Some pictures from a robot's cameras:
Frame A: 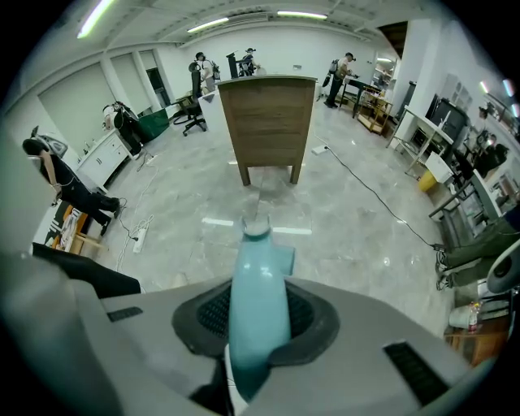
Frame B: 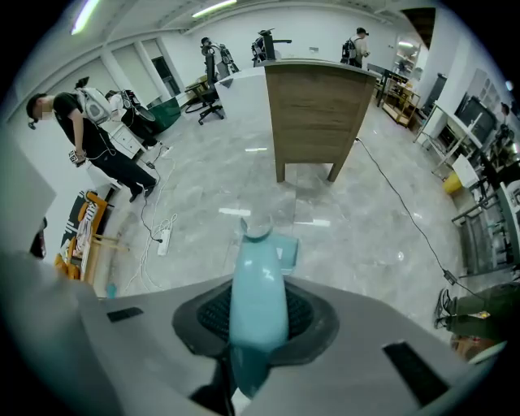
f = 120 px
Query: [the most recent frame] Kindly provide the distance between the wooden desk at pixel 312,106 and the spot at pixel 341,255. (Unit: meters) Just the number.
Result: 0.789
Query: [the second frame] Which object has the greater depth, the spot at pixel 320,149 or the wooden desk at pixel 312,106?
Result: spot at pixel 320,149
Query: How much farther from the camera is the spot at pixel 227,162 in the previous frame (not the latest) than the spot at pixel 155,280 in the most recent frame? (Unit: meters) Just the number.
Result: 0.445
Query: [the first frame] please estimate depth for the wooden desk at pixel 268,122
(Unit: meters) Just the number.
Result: 0.570
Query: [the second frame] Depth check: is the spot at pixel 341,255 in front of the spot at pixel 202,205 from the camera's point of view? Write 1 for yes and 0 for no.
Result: 1
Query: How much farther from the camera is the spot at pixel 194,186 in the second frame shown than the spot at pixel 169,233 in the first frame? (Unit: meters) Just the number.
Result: 0.215
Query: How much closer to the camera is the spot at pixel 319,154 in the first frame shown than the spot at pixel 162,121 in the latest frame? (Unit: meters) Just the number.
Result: 0.677
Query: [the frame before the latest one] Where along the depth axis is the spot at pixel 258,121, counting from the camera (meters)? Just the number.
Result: 0.562
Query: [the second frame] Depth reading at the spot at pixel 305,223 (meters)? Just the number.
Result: 0.755
